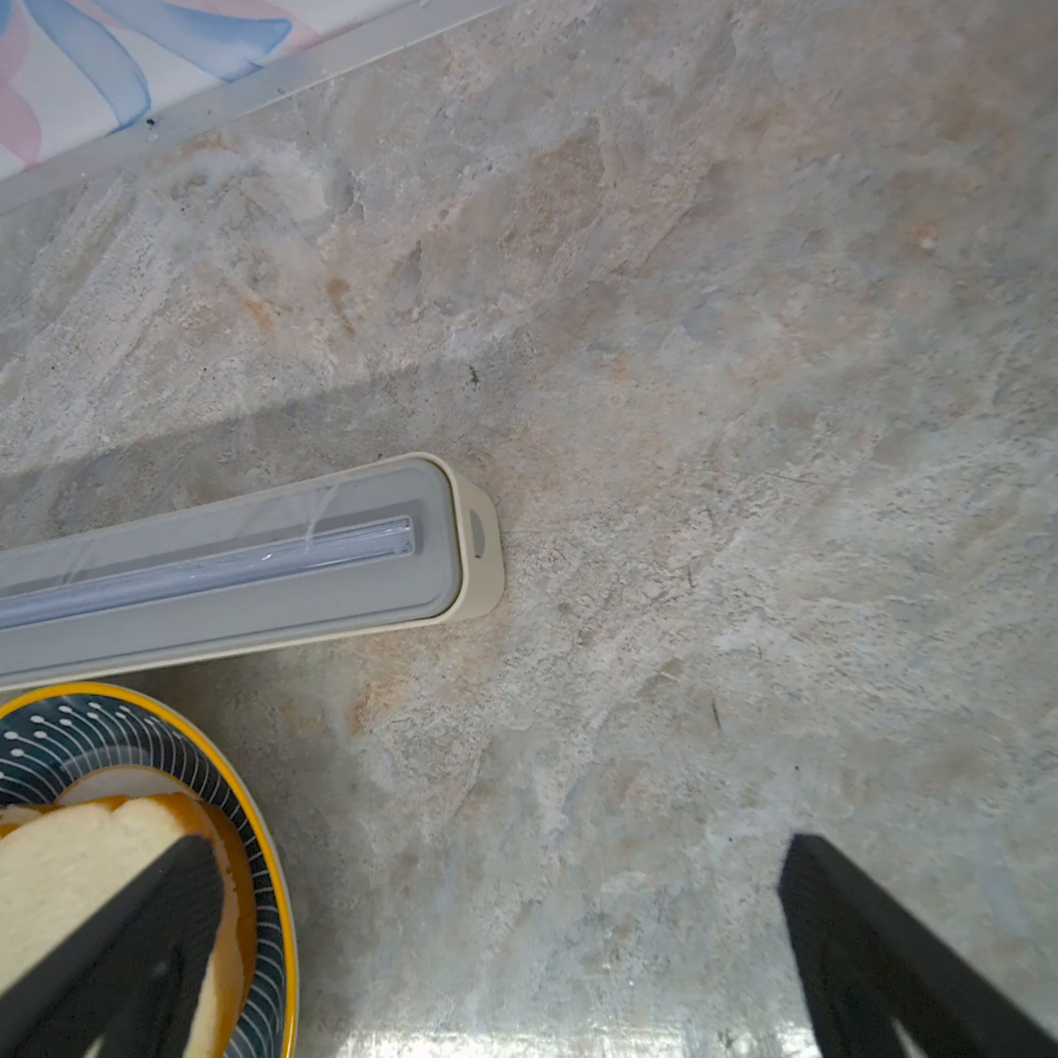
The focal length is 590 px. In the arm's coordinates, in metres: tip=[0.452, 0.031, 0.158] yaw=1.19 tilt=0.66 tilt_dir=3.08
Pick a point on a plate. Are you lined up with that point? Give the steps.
Plate: at (81, 740)
Where the gripper would land if it went straight down: (601, 725)
Offset right in the picture ~ -0.237 m
Offset up in the picture ~ -0.014 m
Picture right, in the arm's axes = (cos(yaw), sin(yaw)) = (cos(1.19), sin(1.19)) = (0.372, 0.928)
Picture up, in the arm's axes = (-sin(yaw), cos(yaw)) = (-0.928, 0.372)
Move = offset right * picture right + offset up * picture up = -0.237 * (0.372, 0.928) + (-0.014) * (-0.928, 0.372) = (-0.075, -0.225) m
New position = tip + move = (0.452, 0.031) + (-0.075, -0.225) = (0.377, -0.194) m
Length of the move = sqrt((-0.075)**2 + (-0.225)**2) = 0.237 m
Lined up (within 0.02 m)? 0.237 >= 0.02, so no
